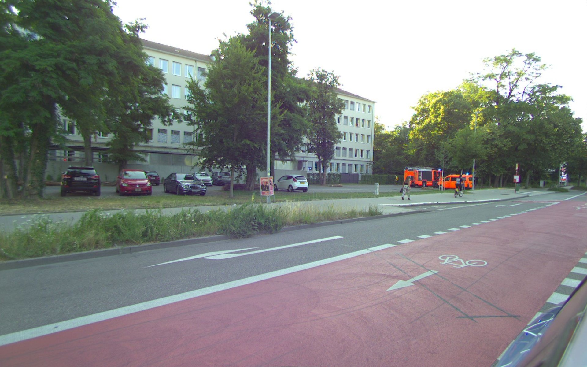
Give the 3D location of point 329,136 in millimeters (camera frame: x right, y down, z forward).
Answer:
(5407, -5699, 41000)

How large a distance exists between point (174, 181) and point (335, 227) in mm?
13949

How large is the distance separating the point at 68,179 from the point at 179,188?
18.8ft

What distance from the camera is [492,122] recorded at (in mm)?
45591

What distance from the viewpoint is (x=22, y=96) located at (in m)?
12.7

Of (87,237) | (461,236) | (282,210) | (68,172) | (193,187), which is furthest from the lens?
(193,187)

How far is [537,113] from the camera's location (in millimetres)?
45321

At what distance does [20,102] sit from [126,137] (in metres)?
18.3

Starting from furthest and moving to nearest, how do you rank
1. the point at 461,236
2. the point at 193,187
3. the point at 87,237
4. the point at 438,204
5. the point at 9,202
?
1. the point at 193,187
2. the point at 438,204
3. the point at 9,202
4. the point at 461,236
5. the point at 87,237

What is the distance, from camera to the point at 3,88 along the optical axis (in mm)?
11916

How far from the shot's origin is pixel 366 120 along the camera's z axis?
66.7 m

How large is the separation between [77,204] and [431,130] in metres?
60.6

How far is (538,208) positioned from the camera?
54.3 feet

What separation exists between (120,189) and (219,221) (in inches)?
497

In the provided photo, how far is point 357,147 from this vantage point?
2578 inches

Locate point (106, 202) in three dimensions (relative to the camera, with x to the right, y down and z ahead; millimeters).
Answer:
(-7744, 914, 12847)

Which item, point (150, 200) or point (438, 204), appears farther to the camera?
point (438, 204)

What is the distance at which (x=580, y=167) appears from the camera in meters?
59.6

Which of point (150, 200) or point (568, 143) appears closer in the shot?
point (150, 200)

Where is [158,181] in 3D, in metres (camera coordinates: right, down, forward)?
(-12.90, 0.14, 29.87)

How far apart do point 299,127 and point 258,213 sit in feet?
47.2

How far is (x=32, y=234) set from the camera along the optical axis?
230 inches

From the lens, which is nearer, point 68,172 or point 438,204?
point 68,172
